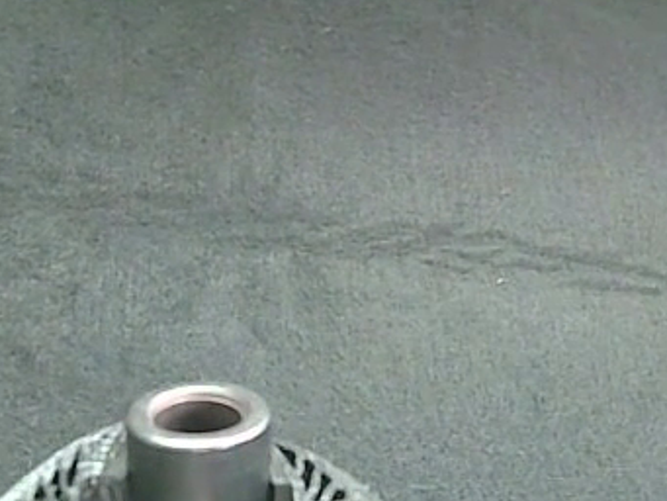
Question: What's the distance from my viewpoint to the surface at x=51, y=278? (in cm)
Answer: 23.7 centimetres.

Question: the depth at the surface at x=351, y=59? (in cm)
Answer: 33.5 centimetres.

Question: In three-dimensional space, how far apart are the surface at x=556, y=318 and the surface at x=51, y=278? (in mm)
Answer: 167 millimetres.

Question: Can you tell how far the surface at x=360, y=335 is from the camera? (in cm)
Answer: 27.1 centimetres.

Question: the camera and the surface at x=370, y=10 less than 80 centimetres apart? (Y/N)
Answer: Y.

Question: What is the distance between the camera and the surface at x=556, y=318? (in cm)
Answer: 30.7 centimetres.

